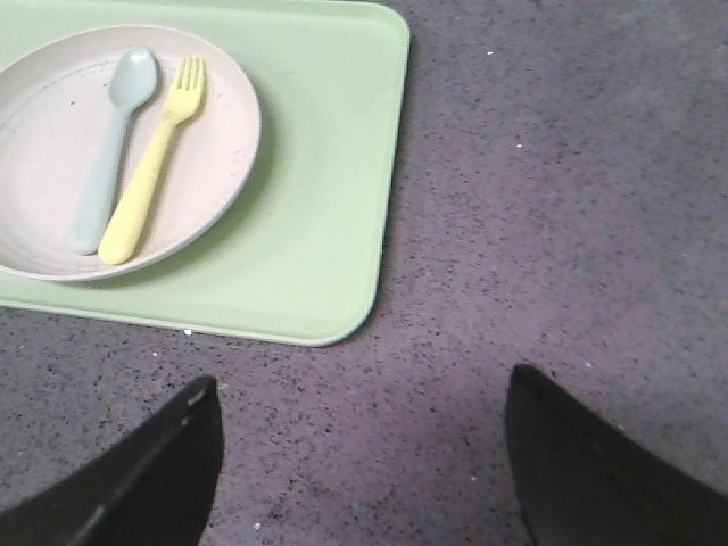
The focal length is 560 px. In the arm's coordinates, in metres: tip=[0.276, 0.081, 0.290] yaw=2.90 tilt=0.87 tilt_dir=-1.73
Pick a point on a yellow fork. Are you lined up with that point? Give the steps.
Yellow fork: at (122, 233)
Where the gripper would land if it went straight down: (410, 506)
Offset right in the image ≈ -0.159 m
Offset up in the image ≈ 0.146 m
Image right, in the arm's axes = (cos(yaw), sin(yaw)) = (cos(2.90), sin(2.90)) = (-0.971, 0.239)
Image up, in the arm's axes = (-sin(yaw), cos(yaw)) = (-0.239, -0.971)
Move = offset right × image right + offset up × image up = -0.159 × (-0.971, 0.239) + 0.146 × (-0.239, -0.971) = (0.119, -0.180) m
New position = tip + move = (0.276, 0.081) + (0.119, -0.180) = (0.395, -0.099) m
Distance to move = √(0.119² + (-0.180)²) = 0.216 m
Lined up (within 0.02 m)? 0.216 ≥ 0.02, so no
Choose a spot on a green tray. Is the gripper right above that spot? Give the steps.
Green tray: at (284, 272)
Where the gripper would land if it went straight down: (410, 506)
Offset right in the image ≈ -0.067 m
Offset up in the image ≈ 0.126 m
Image right, in the arm's axes = (cos(yaw), sin(yaw)) = (cos(2.90), sin(2.90)) = (-0.971, 0.239)
Image up, in the arm's axes = (-sin(yaw), cos(yaw)) = (-0.239, -0.971)
Move = offset right × image right + offset up × image up = -0.067 × (-0.971, 0.239) + 0.126 × (-0.239, -0.971) = (0.035, -0.138) m
New position = tip + move = (0.276, 0.081) + (0.035, -0.138) = (0.311, -0.057) m
Distance to move = √(0.035² + (-0.138)²) = 0.142 m
Lined up (within 0.02 m)? 0.142 ≥ 0.02, so no
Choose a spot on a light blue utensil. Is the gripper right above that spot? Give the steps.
Light blue utensil: at (132, 88)
Where the gripper would land if it went straight down: (410, 506)
Offset right in the image ≈ -0.174 m
Offset up in the image ≈ 0.261 m
Image right, in the arm's axes = (cos(yaw), sin(yaw)) = (cos(2.90), sin(2.90)) = (-0.971, 0.239)
Image up, in the arm's axes = (-sin(yaw), cos(yaw)) = (-0.239, -0.971)
Move = offset right × image right + offset up × image up = -0.174 × (-0.971, 0.239) + 0.261 × (-0.239, -0.971) = (0.107, -0.295) m
New position = tip + move = (0.276, 0.081) + (0.107, -0.295) = (0.383, -0.214) m
Distance to move = √(0.107² + (-0.295)²) = 0.314 m
Lined up (within 0.02 m)? 0.314 ≥ 0.02, so no
